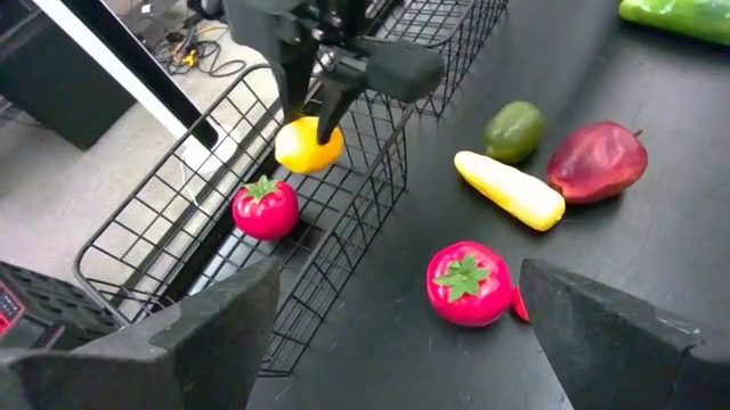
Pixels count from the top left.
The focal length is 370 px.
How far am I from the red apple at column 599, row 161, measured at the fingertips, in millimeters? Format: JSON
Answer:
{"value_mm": 285}
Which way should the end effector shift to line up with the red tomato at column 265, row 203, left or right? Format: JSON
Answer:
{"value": "left"}
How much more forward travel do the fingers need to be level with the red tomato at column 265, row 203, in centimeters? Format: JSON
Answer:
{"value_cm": 26.9}
